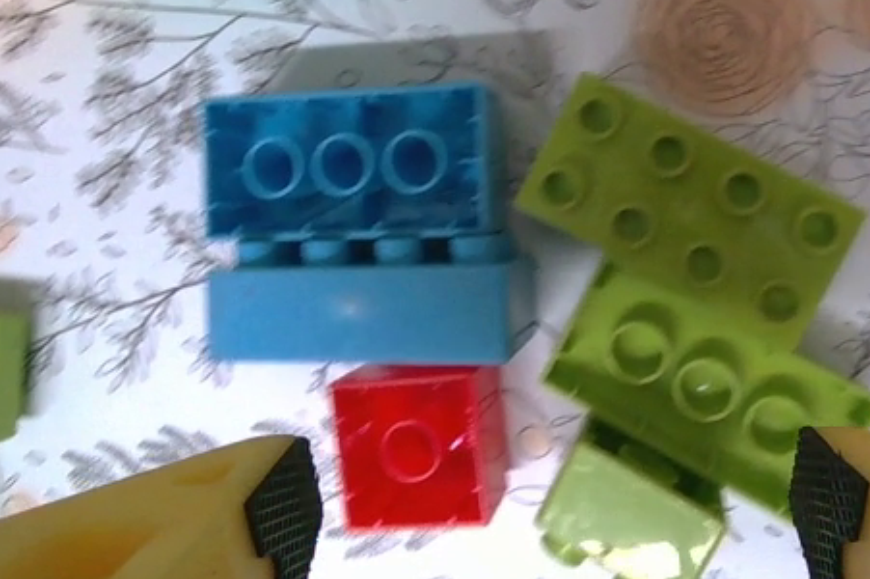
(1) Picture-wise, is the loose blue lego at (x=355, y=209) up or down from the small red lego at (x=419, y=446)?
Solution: Up
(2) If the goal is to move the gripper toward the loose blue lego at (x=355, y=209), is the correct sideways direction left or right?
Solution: Left
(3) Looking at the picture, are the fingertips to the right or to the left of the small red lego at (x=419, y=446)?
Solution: Right
